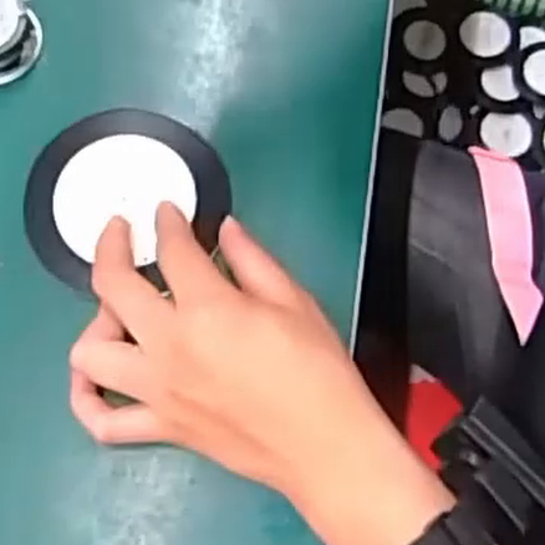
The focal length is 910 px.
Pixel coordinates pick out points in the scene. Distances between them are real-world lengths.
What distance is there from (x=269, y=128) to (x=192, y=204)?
0.360 feet

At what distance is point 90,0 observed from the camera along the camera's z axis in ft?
1.65

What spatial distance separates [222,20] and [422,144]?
0.793 ft

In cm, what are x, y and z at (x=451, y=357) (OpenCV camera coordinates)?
(13.2, 6.3, 67.4)

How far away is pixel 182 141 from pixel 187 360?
132 mm

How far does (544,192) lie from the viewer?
66.1cm

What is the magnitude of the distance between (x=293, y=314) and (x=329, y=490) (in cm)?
7.7

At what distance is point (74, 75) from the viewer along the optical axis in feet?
1.64

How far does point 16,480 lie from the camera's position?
427mm

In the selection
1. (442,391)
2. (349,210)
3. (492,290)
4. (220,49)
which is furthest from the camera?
(442,391)

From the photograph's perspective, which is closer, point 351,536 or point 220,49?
point 351,536

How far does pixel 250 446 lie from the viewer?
394mm

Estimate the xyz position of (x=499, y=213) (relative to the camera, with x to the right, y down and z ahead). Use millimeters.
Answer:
(160, -42, 643)

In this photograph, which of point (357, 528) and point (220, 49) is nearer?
point (357, 528)

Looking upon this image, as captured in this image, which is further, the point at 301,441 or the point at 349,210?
the point at 349,210

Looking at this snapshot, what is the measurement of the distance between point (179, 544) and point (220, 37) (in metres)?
0.26

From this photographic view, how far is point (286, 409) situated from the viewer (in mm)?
387

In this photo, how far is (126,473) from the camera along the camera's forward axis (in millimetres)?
426

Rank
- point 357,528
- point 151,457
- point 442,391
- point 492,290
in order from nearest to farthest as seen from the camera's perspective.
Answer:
1. point 357,528
2. point 151,457
3. point 492,290
4. point 442,391

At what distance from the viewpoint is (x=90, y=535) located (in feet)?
1.38

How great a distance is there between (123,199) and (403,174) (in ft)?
0.88

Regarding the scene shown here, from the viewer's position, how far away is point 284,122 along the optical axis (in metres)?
0.54

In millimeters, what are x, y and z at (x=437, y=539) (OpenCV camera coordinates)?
(67, 108, 370)
